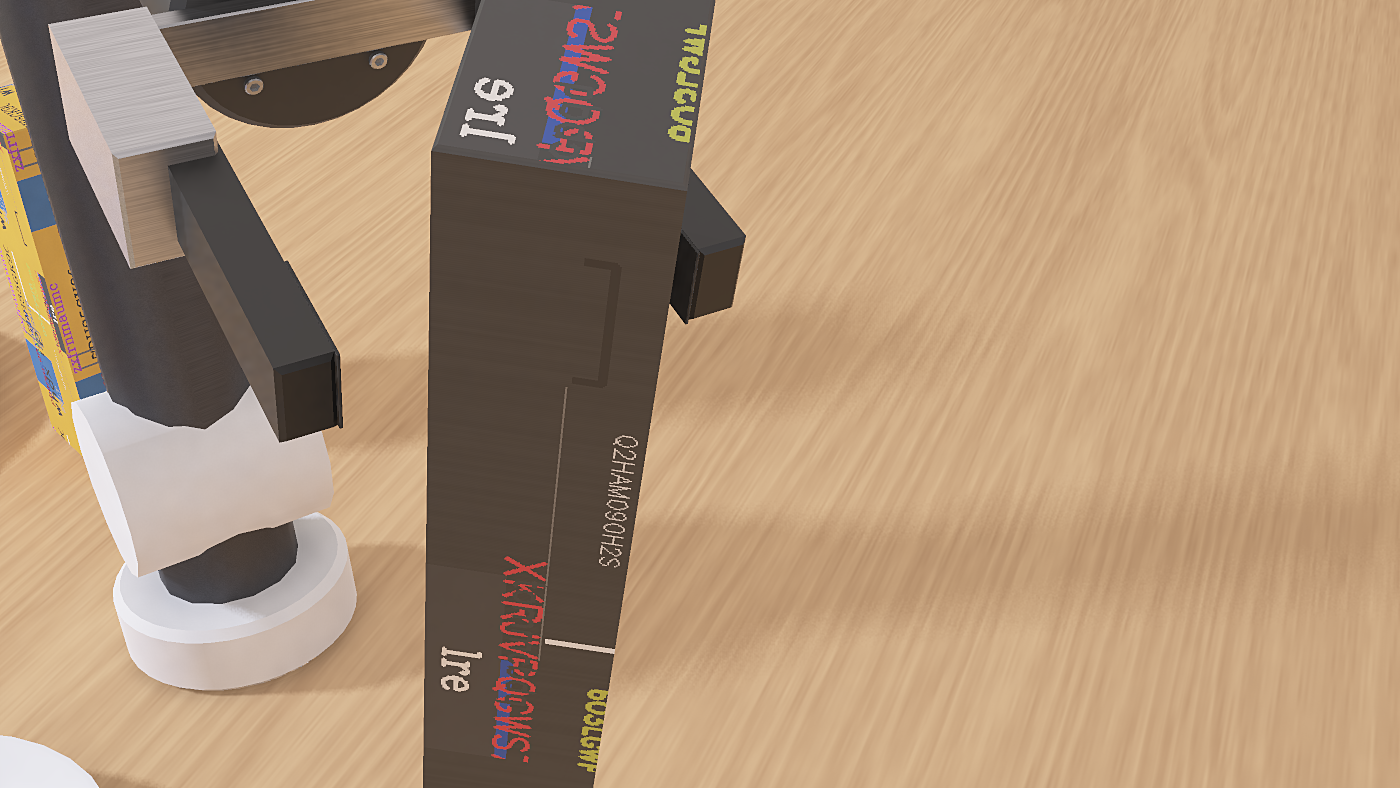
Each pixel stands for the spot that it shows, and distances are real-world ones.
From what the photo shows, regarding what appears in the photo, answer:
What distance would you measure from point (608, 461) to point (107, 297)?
453 mm

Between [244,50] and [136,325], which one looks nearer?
[244,50]

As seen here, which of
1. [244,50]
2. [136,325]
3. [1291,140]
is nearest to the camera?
[244,50]

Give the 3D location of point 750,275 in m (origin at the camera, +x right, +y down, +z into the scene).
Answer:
(0.033, -0.077, 1.068)

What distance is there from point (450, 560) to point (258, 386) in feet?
0.20

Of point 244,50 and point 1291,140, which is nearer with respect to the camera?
point 244,50

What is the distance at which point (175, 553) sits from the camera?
2.336 feet

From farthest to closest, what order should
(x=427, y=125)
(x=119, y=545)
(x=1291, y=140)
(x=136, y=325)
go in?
(x=427, y=125), (x=1291, y=140), (x=119, y=545), (x=136, y=325)

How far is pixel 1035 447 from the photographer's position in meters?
0.88

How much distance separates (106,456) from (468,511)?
0.44 m

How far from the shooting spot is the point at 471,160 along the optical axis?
0.24 metres

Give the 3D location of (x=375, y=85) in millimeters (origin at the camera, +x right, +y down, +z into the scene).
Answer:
(-88, -83, 444)

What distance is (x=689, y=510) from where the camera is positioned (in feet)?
2.78

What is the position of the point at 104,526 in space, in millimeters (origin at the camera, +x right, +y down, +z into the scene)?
(-313, 70, 861)

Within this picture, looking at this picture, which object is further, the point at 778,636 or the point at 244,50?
the point at 778,636

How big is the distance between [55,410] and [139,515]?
27.4 cm

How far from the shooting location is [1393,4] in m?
1.45

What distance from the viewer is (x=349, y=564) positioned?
2.560 ft

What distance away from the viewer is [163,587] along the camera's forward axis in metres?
0.76

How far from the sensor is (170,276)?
26.57 inches

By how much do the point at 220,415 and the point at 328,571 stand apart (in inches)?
3.82

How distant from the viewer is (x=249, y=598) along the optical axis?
2.444ft

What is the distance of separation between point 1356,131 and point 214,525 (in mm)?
896
